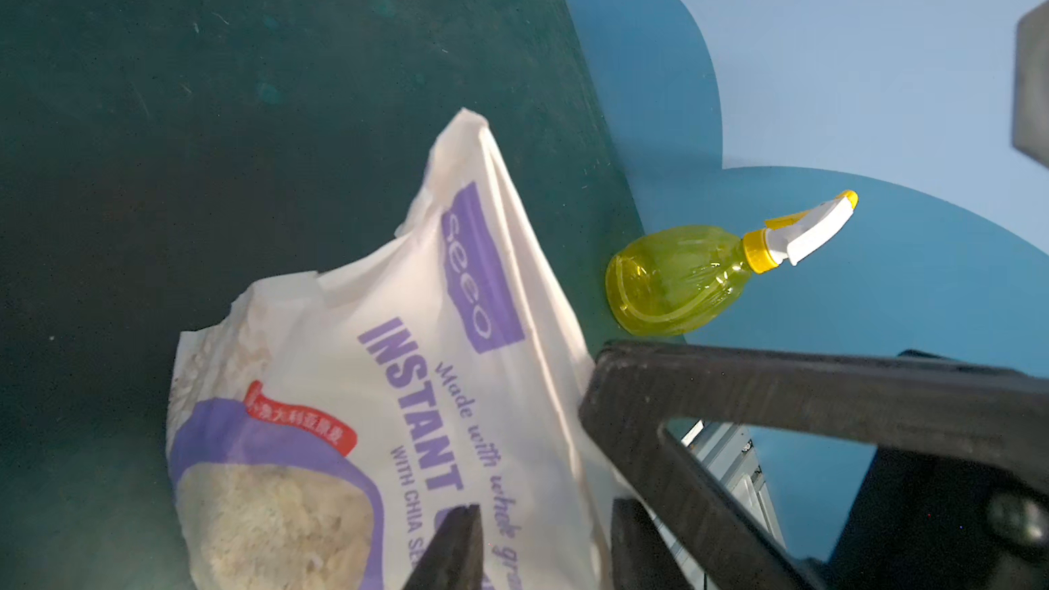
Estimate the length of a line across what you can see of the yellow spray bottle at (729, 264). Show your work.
Actual size ~ 18.1 cm
Edges: (609, 300), (833, 235)
Apparent size = sqrt((833 - 609)**2 + (300 - 235)**2) = 233 px
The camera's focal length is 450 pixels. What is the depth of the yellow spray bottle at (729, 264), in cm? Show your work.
Depth = focal length * actual size / apparent size = 450 * 18.1 / 233 = 35.0 cm
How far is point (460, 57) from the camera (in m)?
0.362
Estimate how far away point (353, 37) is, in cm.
30.1
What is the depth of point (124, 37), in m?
0.218
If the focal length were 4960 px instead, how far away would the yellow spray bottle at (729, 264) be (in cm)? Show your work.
Depth = focal length * actual size / apparent size = 4960 * 18.1 / 233 = 385.3 cm
